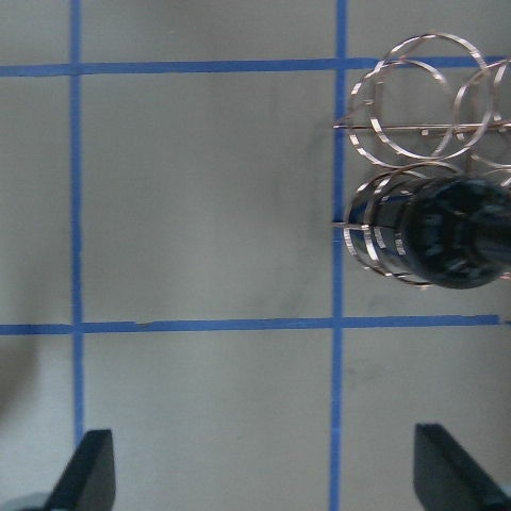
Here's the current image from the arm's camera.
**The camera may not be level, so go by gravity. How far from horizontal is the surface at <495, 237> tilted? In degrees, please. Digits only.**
88

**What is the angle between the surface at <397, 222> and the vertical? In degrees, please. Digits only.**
1

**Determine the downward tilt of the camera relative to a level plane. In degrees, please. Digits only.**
85

